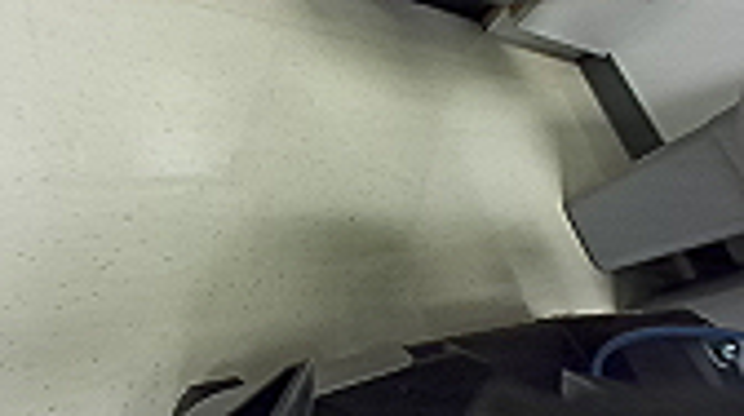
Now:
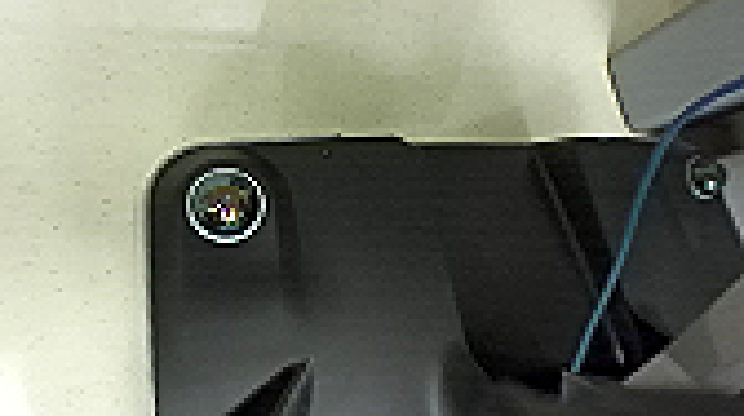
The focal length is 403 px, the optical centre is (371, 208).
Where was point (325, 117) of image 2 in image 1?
[330, 286]
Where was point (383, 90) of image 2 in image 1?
[382, 252]
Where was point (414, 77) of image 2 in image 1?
[408, 236]
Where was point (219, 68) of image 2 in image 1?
[224, 245]
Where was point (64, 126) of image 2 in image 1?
[49, 328]
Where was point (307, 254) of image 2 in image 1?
out of view
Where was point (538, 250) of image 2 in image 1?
out of view
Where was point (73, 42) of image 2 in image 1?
[70, 231]
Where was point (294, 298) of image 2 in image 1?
out of view
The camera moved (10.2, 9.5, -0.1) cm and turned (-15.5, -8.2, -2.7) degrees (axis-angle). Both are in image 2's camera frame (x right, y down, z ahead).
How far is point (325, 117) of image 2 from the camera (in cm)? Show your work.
Match in image 1: (330, 286)
Lens distortion: small
Corrected for the turn = (330, 286) rotated by (15.5, 8.2, 2.7) degrees = (387, 175)
Parallax in x = 387 - 325 = 62 px
Pixels from centre = 387 - 371 = 16 px
Depth = (focal length * move right - pixels from centre * move ahead) / parallax = (403 * 10.2 - 16 * (-0.1)) / 62 = (4110.6 - (-1.6)) / 62 = 4112.2 / 62 = 66.3 cm
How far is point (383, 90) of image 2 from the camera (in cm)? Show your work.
Match in image 1: (382, 252)
Lens distortion: small
Corrected for the turn = (382, 252) rotated by (15.5, 8.2, 2.7) degrees = (441, 144)
Parallax in x = 441 - 383 = 58 px
Pixels from centre = 441 - 371 = 70 px
Depth = (focal length * move right - pixels from centre * move ahead) / parallax = (403 * 10.2 - 70 * (-0.1)) / 58 = (4110.6 - (-7)) / 58 = 4117.6 / 58 = 71.0 cm
